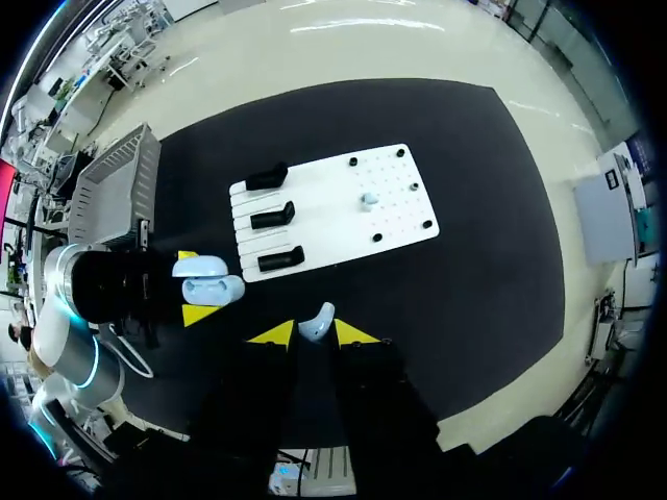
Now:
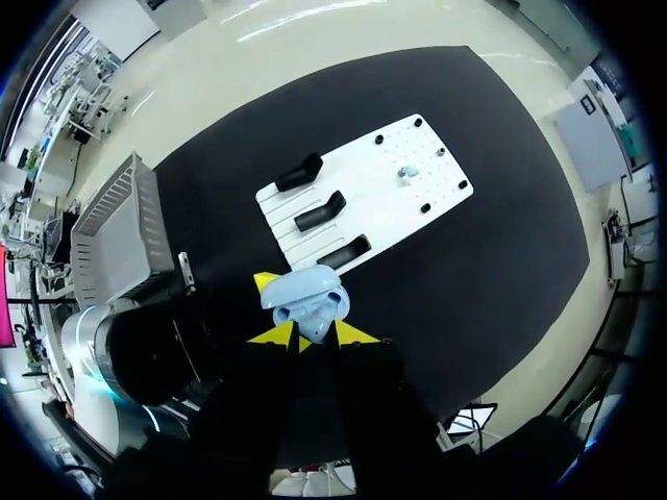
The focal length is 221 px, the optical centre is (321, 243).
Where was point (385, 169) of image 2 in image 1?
[350, 190]
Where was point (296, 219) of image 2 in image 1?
[252, 217]
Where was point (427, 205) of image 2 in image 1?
[379, 235]
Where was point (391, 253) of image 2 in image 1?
[331, 270]
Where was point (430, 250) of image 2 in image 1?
[371, 279]
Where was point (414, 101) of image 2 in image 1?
[407, 132]
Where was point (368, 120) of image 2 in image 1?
[354, 140]
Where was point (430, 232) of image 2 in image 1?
[377, 262]
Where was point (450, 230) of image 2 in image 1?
[399, 266]
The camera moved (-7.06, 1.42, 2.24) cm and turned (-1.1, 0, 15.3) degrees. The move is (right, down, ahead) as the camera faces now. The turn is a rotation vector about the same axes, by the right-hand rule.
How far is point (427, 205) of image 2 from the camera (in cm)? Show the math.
In image 1: (379, 235)
Lens distortion: too large to triangulate
Depth by eye: about 27.1 cm
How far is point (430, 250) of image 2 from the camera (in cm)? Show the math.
In image 1: (371, 279)
Lens distortion: too large to triangulate
Depth by eye: about 27.7 cm
